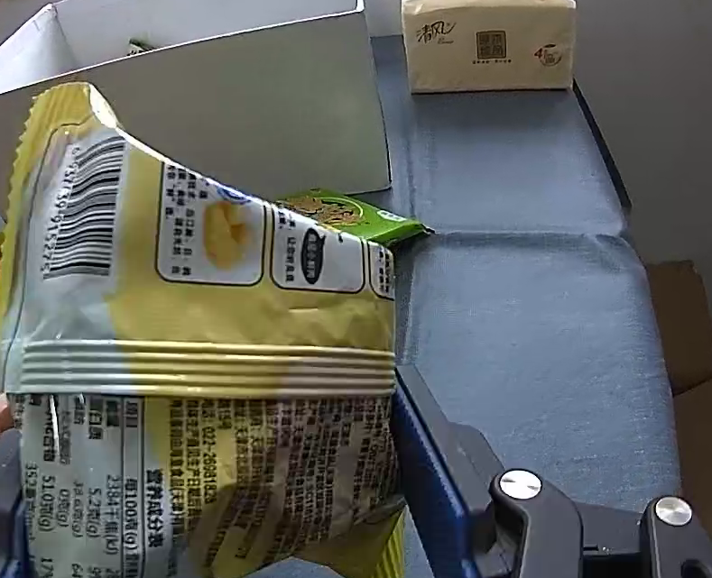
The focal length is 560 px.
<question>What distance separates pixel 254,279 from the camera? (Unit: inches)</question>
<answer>Its depth is about 3.4 inches.</answer>
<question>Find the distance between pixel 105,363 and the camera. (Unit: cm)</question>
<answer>It's 7.2 centimetres away.</answer>
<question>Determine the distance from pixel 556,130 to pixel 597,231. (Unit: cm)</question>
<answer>approx 10.5 centimetres</answer>
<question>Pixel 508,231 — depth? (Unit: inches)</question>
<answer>About 12.3 inches.</answer>
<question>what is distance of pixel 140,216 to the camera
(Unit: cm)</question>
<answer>Looks like 7.7 centimetres.</answer>
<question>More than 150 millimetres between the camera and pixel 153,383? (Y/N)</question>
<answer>N</answer>
